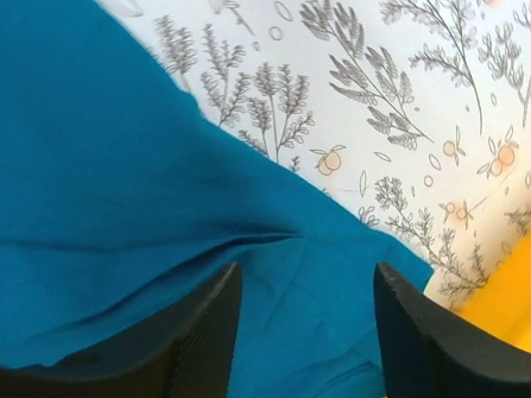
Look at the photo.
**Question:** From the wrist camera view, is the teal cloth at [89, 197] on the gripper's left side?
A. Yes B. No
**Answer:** A.

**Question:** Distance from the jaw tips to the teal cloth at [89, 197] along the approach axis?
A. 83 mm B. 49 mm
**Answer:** B.

